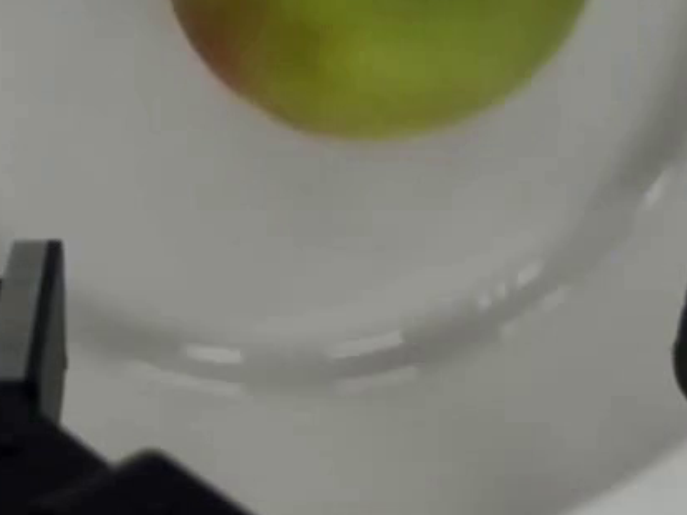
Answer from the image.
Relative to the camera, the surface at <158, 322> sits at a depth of 0.24 metres.
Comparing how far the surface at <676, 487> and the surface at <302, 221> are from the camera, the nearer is the surface at <302, 221>.
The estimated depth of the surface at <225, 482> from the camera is 0.25 metres.
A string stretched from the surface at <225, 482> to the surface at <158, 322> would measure 0.04 metres.
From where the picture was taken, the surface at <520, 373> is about 0.26 metres away.
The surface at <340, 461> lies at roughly 0.25 metres from the camera.
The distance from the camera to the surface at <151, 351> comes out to 0.24 metres.
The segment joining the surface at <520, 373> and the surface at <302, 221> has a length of 0.06 metres.
